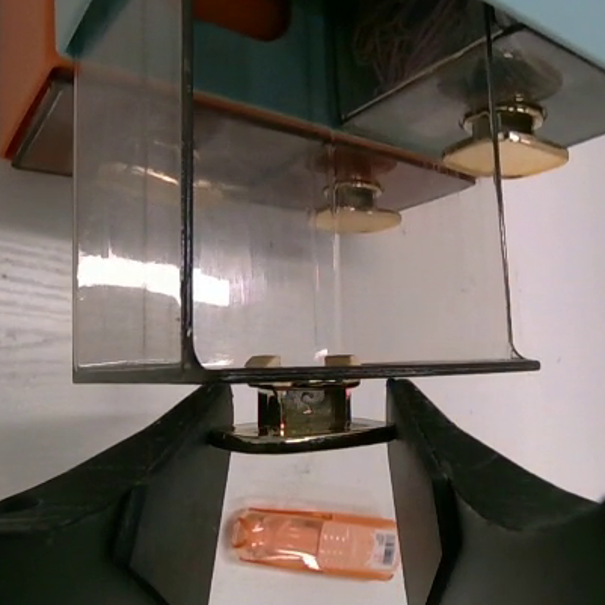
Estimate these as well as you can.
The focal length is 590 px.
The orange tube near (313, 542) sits 4.5 in from the gripper's fingertips.
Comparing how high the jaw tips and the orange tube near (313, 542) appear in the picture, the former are higher.
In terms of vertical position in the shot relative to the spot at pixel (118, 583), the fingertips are further up.
